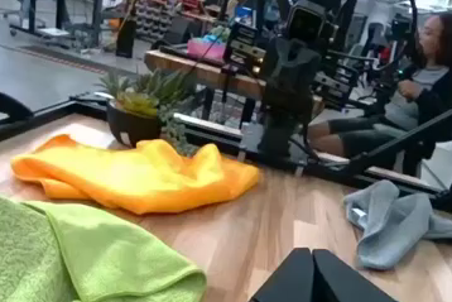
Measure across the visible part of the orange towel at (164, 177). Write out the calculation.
Real size ≈ 31.5 cm
Edges: (12, 171), (257, 181)
Size in the image = √((257 - 12)² + (181 - 171)²) = 245 px
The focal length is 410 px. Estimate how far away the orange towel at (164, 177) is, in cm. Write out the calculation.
Depth = focal length × real size / size in the image = 410 × 31.5 / 245 = 52.7 cm
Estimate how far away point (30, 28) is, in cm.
487.5
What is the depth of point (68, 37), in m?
4.943
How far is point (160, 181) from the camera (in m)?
0.502
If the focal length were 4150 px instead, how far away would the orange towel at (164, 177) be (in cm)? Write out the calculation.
Depth = focal length × real size / size in the image = 4150 × 31.5 / 245 = 533.6 cm
